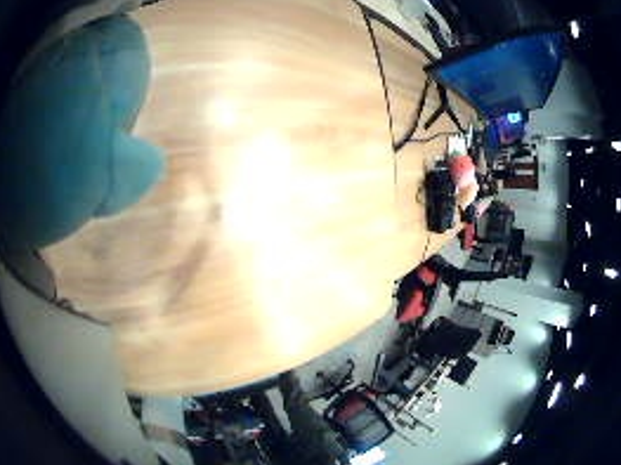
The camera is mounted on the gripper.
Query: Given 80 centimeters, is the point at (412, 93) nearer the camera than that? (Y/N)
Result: Y
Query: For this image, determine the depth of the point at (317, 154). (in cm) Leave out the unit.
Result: 22.4
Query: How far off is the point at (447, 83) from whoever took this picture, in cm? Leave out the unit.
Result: 25.2
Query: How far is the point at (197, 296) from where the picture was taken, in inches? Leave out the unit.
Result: 7.6
